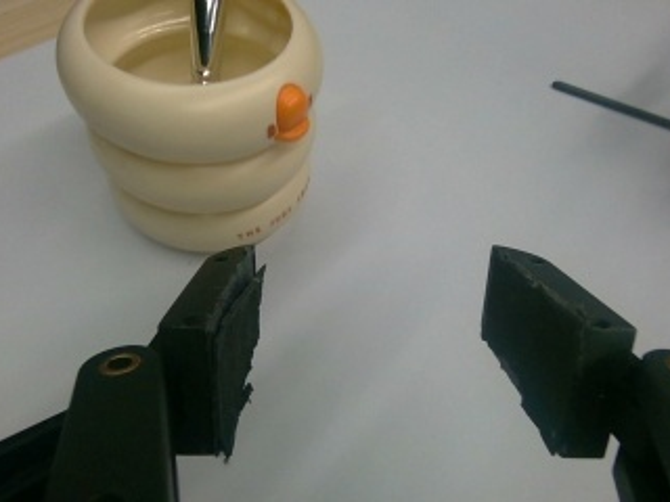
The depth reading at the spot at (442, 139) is 30.0 centimetres.
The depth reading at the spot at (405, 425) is 20.4 centimetres.
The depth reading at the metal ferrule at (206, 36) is 19.7 centimetres.
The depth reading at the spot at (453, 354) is 22.5 centimetres.
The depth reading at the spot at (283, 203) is 22.4 centimetres.
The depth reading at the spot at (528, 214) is 27.7 centimetres.
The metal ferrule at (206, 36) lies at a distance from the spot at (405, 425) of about 19.3 centimetres.
